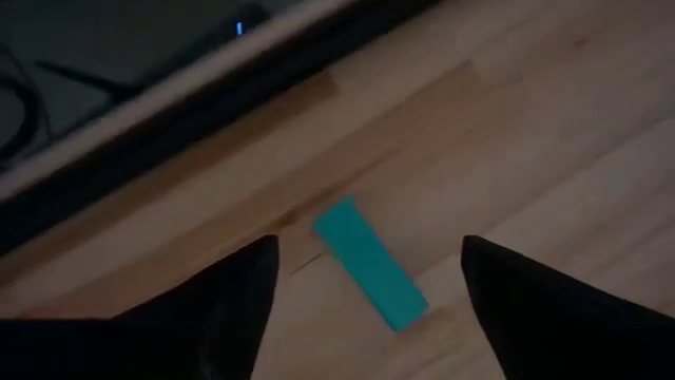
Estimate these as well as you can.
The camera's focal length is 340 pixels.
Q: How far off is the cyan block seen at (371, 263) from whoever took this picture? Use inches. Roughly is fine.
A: The cyan block seen at (371, 263) sits about 7 in away.
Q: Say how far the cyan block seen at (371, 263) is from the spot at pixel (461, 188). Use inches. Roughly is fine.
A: Looks like 3 in.
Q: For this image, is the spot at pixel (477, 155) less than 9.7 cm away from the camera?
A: no
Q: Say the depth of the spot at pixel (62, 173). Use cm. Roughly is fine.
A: 18 cm.
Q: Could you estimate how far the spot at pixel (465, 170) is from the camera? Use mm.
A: Estimated at 200 mm.
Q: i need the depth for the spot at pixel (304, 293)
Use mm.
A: 194 mm from the camera.
